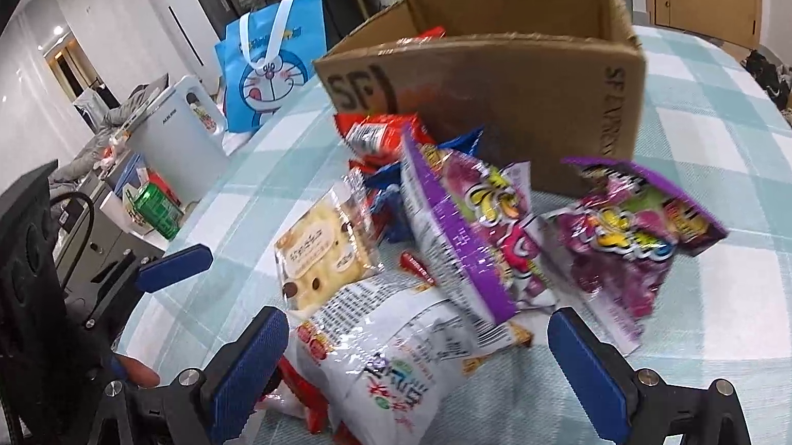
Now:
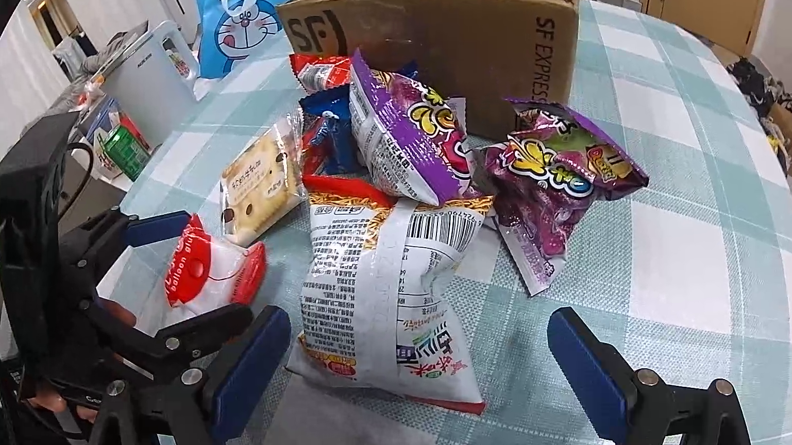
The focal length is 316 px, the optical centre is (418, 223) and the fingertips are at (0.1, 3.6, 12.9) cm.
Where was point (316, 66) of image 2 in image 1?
[365, 126]
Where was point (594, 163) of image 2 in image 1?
[674, 222]
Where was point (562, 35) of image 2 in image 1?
[633, 84]
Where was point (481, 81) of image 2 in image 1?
[546, 136]
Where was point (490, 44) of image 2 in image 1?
[558, 98]
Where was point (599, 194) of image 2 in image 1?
[680, 253]
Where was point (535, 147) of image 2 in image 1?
[611, 213]
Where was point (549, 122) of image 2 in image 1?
[621, 185]
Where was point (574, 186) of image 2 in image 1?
[657, 250]
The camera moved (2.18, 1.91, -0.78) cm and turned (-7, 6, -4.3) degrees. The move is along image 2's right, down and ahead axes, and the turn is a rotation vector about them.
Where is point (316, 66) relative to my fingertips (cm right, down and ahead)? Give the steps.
In image 1: (365, 126)
Lens distortion: too large to triangulate
Depth by eye ≈ 18.7 cm
Right of the camera ≈ -6.9 cm
Down from the camera ≈ -10.6 cm
From the fingertips = (right, down, depth) - fingertips = (-6.9, -10.6, 18.7) - (0.1, 3.6, 12.9) = (-7.0, -14.2, 5.8) cm
Between the fingers? no
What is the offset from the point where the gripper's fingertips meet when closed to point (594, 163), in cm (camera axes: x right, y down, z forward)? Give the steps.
In image 1: (674, 222)
Lens distortion: too large to triangulate
Depth by eye ≈ 11.1 cm
Right of the camera ≈ 7.1 cm
Down from the camera ≈ -2.4 cm
From the fingertips = (right, down, depth) - fingertips = (7.1, -2.4, 11.1) - (0.1, 3.6, 12.9) = (7.0, -6.0, -1.8) cm
Between the fingers? no
